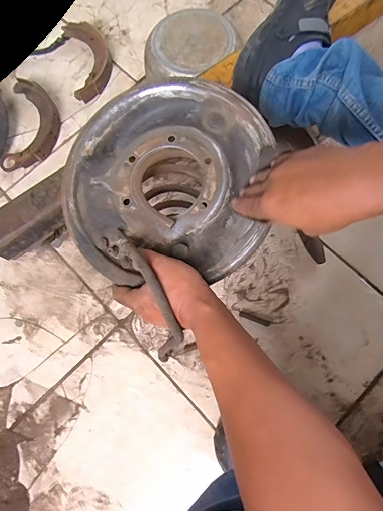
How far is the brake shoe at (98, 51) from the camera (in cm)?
83.8
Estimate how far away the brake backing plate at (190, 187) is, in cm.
42.8
